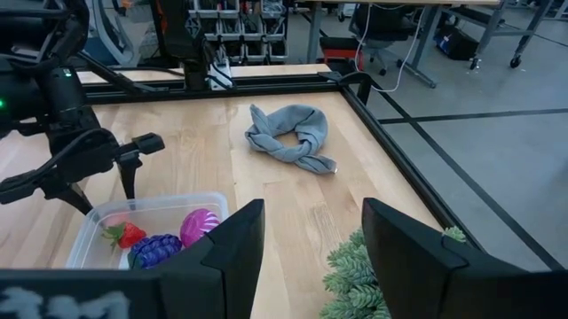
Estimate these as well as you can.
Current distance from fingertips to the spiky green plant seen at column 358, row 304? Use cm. 16.7 cm
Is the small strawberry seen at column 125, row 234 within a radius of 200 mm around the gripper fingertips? No
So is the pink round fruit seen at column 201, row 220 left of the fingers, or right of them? Left
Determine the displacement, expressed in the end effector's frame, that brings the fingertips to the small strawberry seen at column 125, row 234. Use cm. 21.5 cm to the left / 15.9 cm down / 21.0 cm forward
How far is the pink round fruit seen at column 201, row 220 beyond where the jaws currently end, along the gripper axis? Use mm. 215 mm
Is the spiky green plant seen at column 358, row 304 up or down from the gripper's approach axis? Down
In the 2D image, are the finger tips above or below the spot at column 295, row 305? Above
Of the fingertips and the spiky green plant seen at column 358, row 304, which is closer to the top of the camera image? The fingertips
